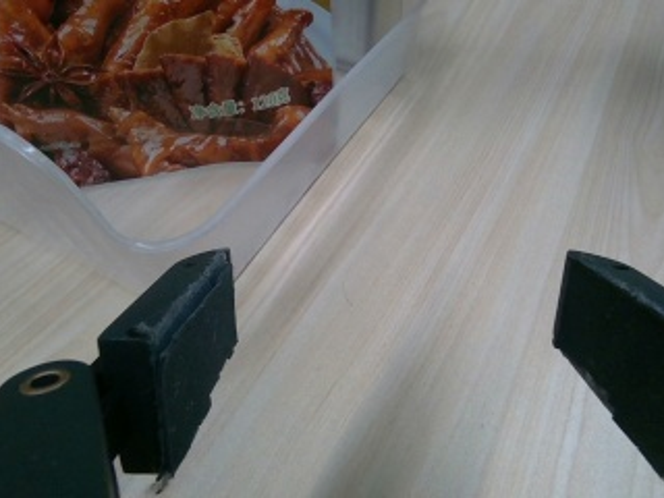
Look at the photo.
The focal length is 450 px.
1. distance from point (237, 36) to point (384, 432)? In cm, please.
Around 15 cm, point to point.
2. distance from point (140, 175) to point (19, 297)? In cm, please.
Around 7 cm, point to point.
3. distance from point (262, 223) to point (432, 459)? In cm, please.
Around 11 cm, point to point.
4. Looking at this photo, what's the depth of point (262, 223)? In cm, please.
I'd estimate 18 cm.
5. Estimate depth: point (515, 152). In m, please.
It's about 0.24 m away.
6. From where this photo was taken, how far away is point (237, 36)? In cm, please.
17 cm.
